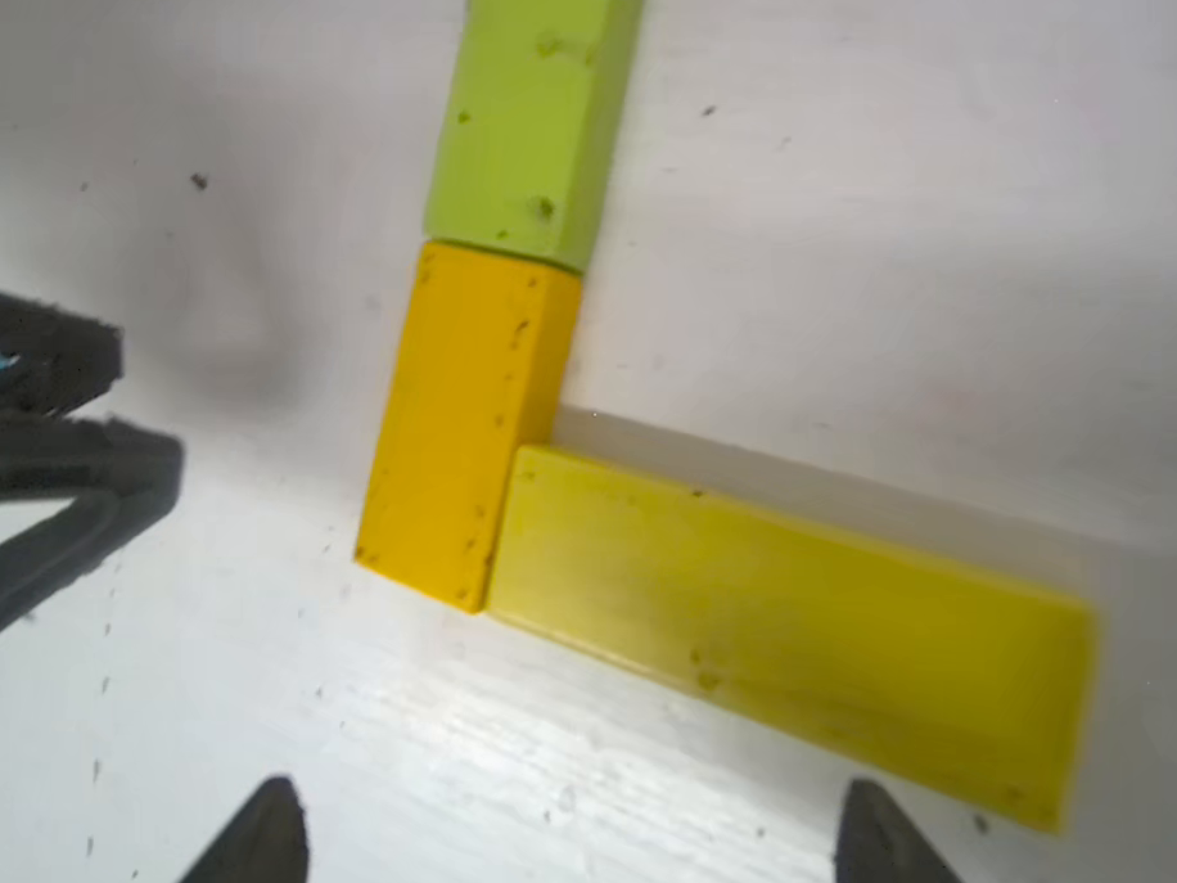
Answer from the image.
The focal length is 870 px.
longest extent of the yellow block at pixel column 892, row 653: 8.8 cm
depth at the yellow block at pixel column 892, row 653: 12.4 cm
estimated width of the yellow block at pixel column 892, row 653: 2.9 cm
